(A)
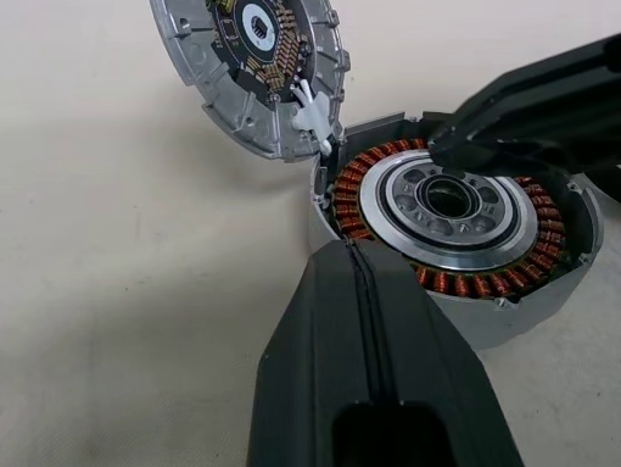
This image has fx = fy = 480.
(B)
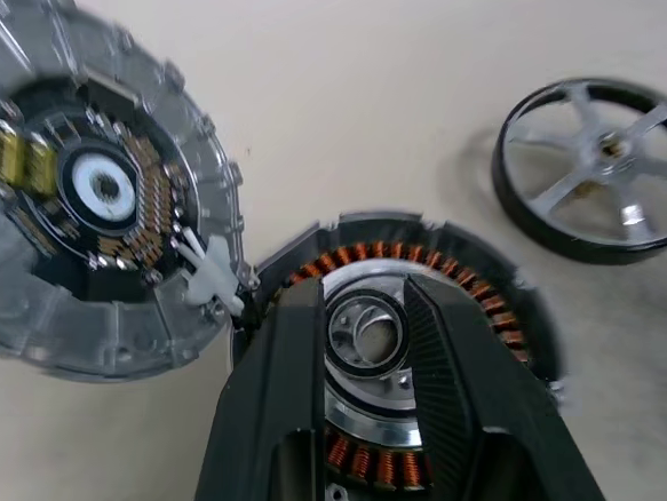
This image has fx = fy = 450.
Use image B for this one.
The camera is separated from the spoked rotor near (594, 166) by 17.7 cm.
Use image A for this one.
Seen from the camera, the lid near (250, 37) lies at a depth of 15.4 cm.
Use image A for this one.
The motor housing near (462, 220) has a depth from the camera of 15.5 cm.
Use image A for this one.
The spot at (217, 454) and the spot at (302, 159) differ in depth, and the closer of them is the spot at (217, 454).
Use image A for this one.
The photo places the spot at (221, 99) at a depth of 13.1 cm.
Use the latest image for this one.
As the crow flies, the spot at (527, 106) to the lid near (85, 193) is 17.8 cm.
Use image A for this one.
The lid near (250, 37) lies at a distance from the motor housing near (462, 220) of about 9.1 cm.
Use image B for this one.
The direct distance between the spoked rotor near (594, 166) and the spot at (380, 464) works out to 14.1 cm.
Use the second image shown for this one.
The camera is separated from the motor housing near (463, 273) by 14.8 cm.
